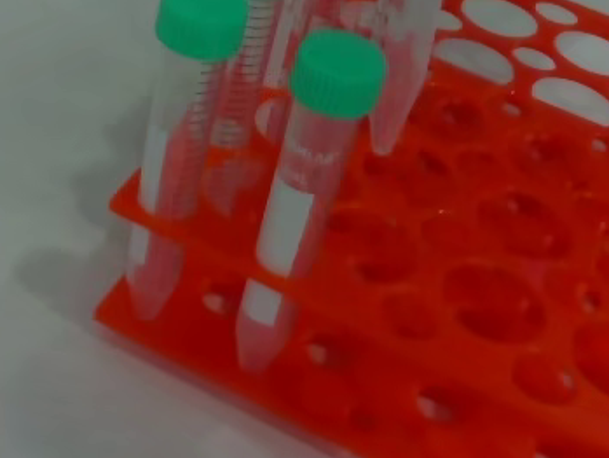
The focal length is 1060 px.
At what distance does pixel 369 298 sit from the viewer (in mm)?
277

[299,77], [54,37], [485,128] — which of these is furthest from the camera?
[54,37]

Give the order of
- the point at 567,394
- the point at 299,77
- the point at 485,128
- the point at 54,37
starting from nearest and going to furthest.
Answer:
the point at 299,77, the point at 567,394, the point at 485,128, the point at 54,37

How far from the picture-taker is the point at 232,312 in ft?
1.073

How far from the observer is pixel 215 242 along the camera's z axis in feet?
0.917

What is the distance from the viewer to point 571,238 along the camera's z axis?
0.324 meters

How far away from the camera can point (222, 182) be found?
1.008 ft

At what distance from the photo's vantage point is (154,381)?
30.8 cm

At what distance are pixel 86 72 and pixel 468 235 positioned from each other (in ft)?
0.563

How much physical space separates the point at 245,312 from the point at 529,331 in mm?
77

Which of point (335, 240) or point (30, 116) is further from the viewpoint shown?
point (30, 116)

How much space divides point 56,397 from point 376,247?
0.327 feet

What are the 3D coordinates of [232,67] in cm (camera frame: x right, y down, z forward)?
(-2.0, -4.5, 29.1)

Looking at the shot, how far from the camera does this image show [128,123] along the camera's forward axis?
38.6 centimetres

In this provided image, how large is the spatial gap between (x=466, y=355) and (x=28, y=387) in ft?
0.397

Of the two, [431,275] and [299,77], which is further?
[431,275]

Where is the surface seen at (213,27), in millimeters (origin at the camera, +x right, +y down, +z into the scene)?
(-21, -46, 241)

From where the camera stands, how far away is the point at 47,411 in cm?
29.2

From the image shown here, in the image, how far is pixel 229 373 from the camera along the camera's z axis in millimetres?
308

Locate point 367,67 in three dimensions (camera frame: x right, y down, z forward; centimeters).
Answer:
(1.4, -3.6, 23.8)

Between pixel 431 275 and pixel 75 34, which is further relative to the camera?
pixel 75 34

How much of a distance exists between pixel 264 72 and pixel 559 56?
5.56 inches
